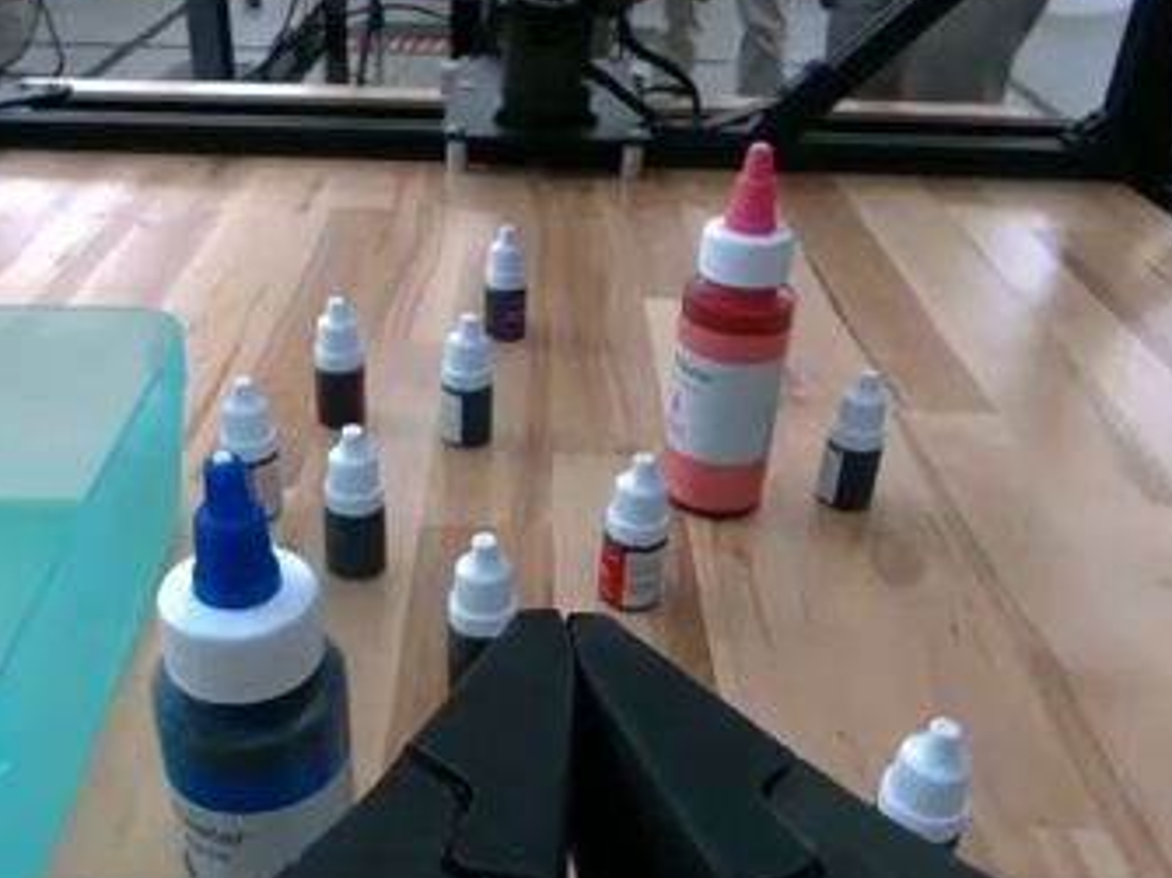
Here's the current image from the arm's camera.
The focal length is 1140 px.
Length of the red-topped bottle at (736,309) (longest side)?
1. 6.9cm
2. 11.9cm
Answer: 2
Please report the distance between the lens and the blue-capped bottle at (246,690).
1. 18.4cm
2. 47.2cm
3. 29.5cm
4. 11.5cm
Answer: 1
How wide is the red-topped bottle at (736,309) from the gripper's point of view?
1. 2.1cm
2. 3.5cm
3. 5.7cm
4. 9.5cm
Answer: 2
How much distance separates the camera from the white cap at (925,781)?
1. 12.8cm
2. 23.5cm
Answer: 2
